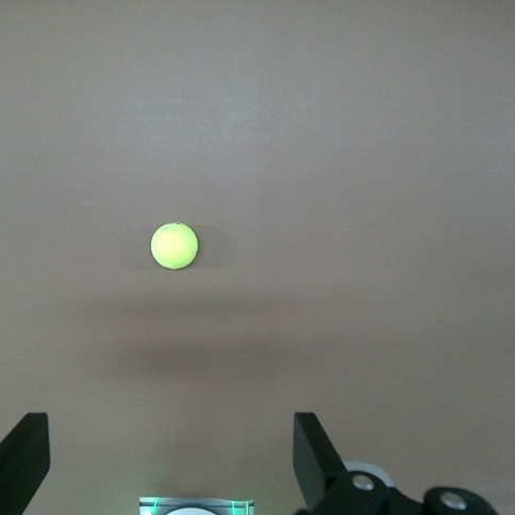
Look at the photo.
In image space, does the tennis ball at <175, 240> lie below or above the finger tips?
above

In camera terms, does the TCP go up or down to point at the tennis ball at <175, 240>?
up

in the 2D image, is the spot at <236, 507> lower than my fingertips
yes

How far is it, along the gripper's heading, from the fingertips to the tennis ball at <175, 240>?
approximately 0.411 m

